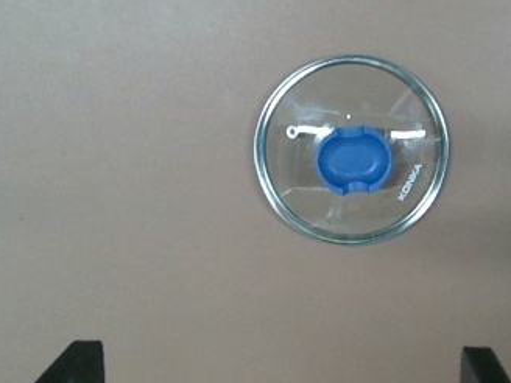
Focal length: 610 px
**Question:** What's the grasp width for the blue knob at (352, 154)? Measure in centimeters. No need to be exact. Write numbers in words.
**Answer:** six centimetres

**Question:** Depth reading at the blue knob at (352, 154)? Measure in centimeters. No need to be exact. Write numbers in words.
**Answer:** forty-nine centimetres

